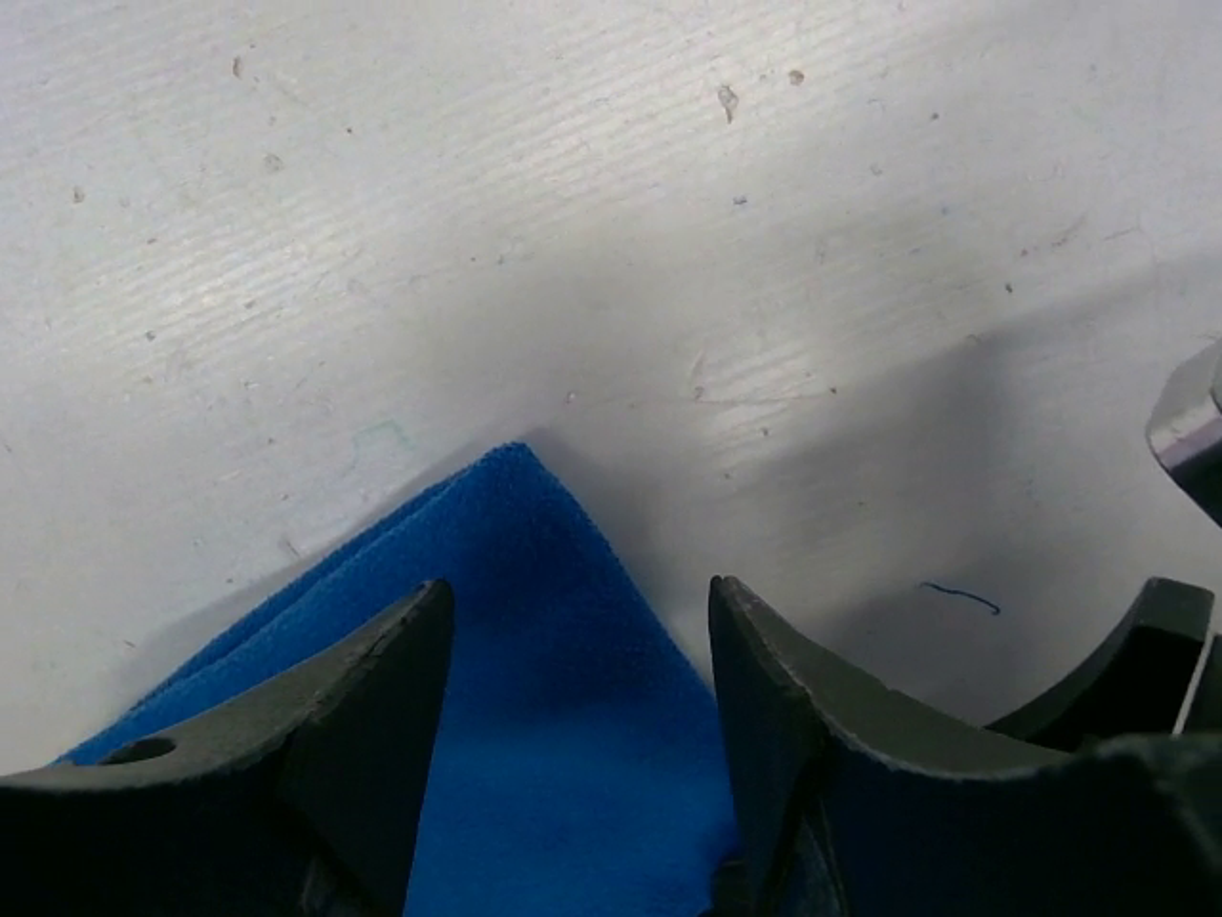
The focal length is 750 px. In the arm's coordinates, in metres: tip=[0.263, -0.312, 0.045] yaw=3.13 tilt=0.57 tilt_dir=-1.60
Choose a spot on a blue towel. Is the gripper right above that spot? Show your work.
Blue towel: pixel (579, 797)
Spot straight below the gripper: (585, 540)
Gap right in the picture ≈ -0.001 m
Gap up in the picture ≈ -0.068 m
Picture right, in the arm's axes = (cos(yaw), sin(yaw)) = (cos(3.13), sin(3.13)) = (-1.000, 0.012)
Picture up, in the arm's axes = (-sin(yaw), cos(yaw)) = (-0.012, -1.000)
Move = gap right × picture right + gap up × picture up = -0.001 × (-1.000, 0.012) + (-0.068) × (-0.012, -1.000) = (0.002, 0.068) m
New position = tip + move = (0.263, -0.312) + (0.002, 0.068) = (0.265, -0.244) m
Distance to move = √(0.002² + 0.068²) = 0.068 m
Lined up (within 0.02 m)? 0.068 ≥ 0.02, so no
